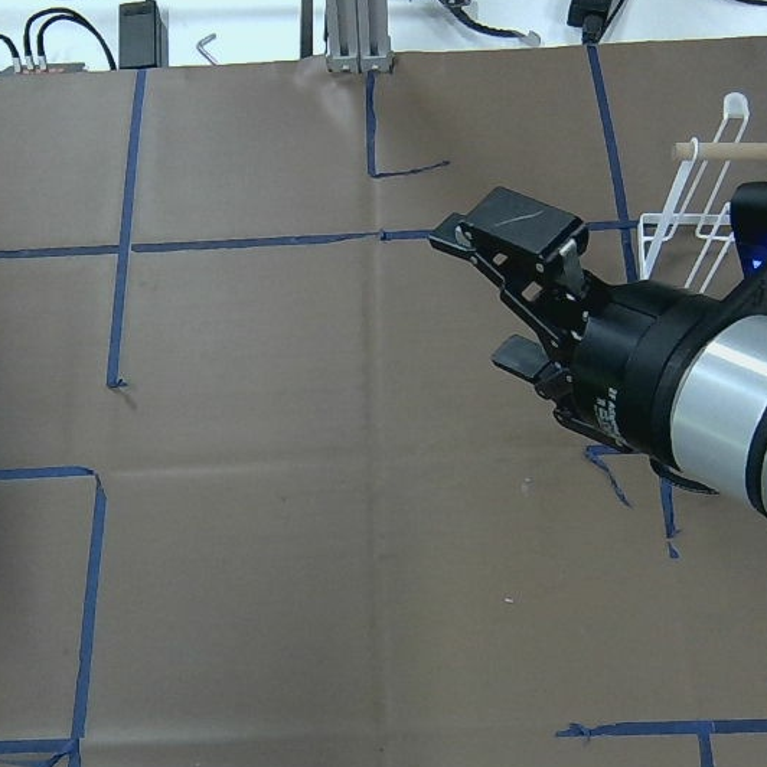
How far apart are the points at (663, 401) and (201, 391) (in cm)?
57.1
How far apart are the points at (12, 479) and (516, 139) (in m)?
0.597
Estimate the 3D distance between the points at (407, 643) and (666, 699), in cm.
20.7
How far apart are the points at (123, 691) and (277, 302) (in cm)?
38.6
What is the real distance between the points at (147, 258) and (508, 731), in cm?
56.2
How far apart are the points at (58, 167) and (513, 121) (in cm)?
47.3
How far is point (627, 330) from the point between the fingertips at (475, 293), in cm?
14.3
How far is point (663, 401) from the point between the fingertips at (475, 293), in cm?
17.0
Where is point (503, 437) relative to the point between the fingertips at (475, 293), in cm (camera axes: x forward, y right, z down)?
32.3, 6.4, 6.9
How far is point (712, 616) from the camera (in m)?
0.812
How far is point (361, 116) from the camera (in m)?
1.042
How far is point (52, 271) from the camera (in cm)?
98.8
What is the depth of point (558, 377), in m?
0.504
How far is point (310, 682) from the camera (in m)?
0.805
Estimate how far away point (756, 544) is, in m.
0.832
